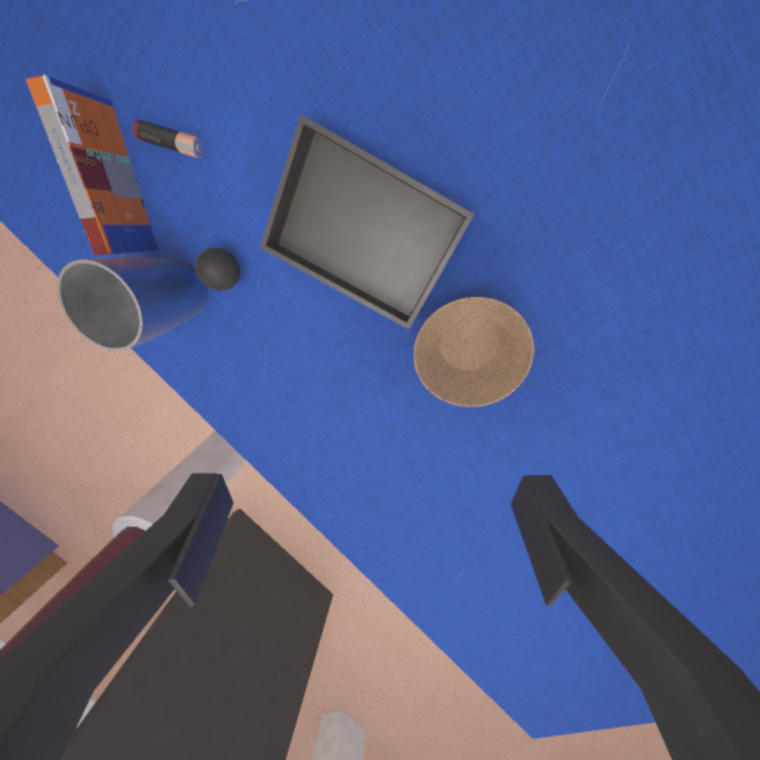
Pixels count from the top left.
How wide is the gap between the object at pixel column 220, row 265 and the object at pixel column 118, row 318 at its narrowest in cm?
1.1
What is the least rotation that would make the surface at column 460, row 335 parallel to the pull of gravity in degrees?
90
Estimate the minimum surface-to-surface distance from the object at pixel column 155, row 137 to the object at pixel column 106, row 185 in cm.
2.1
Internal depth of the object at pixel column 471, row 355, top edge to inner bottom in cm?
3.0
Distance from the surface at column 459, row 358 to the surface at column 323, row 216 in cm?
16.9
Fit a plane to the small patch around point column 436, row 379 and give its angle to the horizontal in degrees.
56
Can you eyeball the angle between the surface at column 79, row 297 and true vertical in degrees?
1
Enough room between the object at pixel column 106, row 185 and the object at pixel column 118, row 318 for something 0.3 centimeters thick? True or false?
true
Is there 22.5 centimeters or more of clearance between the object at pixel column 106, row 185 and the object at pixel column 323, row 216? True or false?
false
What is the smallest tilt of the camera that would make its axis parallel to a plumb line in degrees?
26
